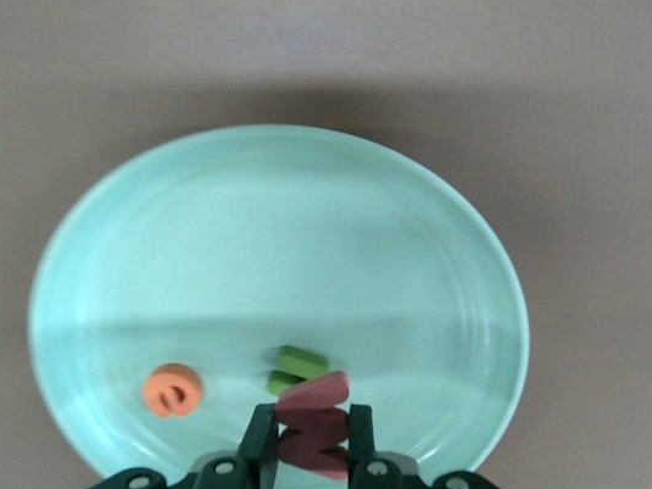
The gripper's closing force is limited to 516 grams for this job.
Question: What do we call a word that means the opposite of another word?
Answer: It is called an antonym.

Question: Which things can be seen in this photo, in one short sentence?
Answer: There is a plate, an orange rounded piece, a green piece, a dull red wavy piece and a black gripper on a greyish-brown surface.

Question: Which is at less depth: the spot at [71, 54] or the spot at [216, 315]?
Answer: The spot at [71, 54]

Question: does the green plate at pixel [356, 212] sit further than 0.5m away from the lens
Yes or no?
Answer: No

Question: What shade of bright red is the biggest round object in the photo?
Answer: It isn't red at all; it is a pale turquoise colour.

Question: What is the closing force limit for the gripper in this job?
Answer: The closing force limit is 516 grams.

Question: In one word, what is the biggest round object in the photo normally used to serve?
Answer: Food

